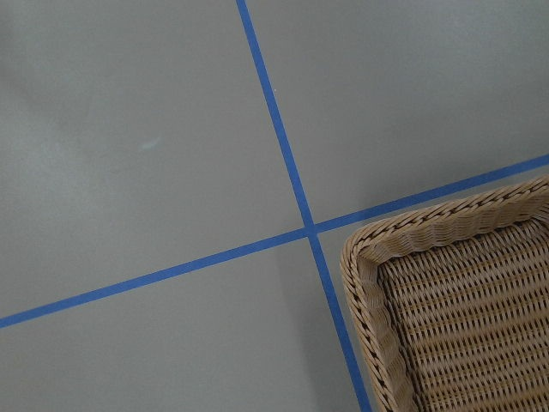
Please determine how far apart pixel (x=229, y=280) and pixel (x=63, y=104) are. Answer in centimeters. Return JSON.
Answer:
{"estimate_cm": 28.3}
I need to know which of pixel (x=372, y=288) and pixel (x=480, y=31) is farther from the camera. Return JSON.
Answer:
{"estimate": "pixel (x=480, y=31)"}
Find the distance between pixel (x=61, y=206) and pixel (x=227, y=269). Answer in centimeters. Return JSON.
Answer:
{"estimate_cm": 20.2}
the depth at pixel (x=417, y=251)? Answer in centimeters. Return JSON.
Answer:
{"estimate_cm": 38.6}
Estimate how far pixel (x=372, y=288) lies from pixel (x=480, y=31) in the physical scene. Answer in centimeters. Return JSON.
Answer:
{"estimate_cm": 30.5}
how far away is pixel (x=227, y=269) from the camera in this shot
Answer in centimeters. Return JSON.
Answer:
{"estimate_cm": 41.3}
